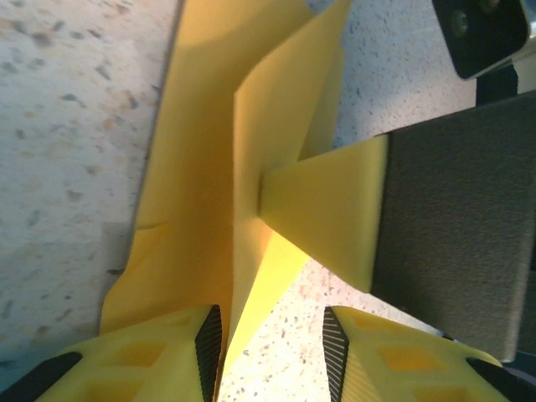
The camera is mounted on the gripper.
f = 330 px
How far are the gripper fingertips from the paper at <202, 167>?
I'd put it at 0.049 meters.

